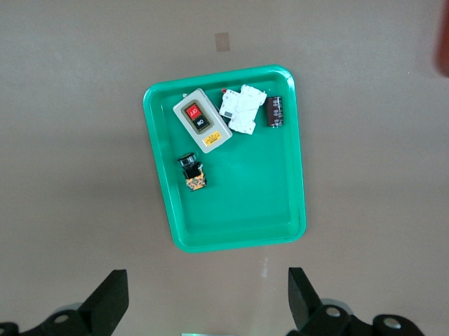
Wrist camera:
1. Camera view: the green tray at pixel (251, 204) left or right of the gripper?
Right.
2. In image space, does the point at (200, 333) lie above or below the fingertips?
Below.
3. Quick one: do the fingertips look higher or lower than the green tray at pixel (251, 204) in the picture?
Lower.
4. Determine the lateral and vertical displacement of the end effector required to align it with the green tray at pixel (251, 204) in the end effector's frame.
5.9 cm right and 3.8 cm down.
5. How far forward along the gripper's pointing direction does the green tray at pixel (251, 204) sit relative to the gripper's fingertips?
Approx. 37.5 cm.
